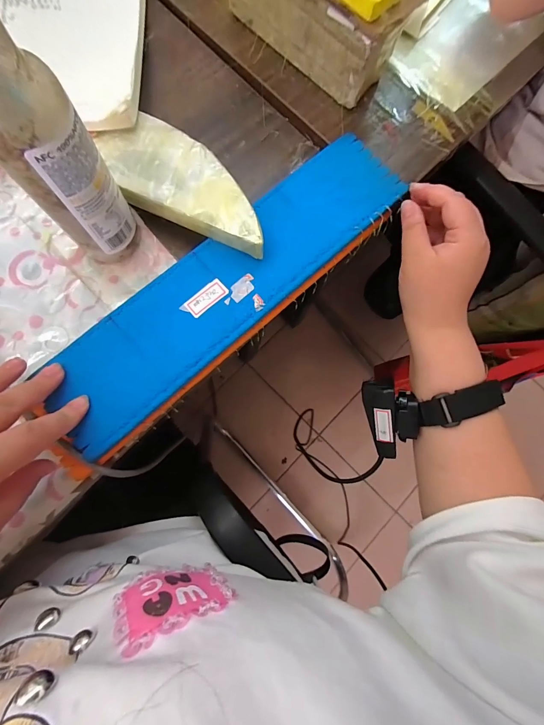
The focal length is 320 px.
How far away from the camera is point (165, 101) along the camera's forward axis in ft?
1.003

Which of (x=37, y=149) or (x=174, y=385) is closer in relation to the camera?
(x=37, y=149)

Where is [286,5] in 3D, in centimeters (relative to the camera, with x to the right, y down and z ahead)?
(1.3, -31.5, 28.2)

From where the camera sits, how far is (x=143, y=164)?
10.39 inches

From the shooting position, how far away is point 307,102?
0.312 meters

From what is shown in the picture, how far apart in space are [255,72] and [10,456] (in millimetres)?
388

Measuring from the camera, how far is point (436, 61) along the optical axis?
334 mm

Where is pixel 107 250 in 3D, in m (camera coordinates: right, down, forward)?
(-0.133, -0.091, 0.259)

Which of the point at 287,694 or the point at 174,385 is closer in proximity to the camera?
the point at 287,694

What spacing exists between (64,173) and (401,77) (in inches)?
13.50

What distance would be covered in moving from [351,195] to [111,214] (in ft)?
0.651

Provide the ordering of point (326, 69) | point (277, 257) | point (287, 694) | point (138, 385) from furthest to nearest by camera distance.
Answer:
1. point (326, 69)
2. point (277, 257)
3. point (138, 385)
4. point (287, 694)

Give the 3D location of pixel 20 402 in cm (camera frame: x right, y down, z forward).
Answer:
(-16.4, 2.6, 20.9)

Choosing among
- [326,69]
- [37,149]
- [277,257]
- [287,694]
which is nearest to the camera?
[287,694]

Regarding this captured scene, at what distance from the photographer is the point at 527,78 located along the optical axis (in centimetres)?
34.4

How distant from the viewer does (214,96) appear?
0.315m

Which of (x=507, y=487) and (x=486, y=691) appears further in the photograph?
(x=507, y=487)

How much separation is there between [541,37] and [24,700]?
2.171 feet

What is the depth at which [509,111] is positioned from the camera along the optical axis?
1.328 feet

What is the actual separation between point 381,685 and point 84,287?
1.053ft

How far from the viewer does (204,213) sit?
251mm

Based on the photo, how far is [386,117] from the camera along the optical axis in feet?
1.040

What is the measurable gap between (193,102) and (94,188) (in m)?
0.180
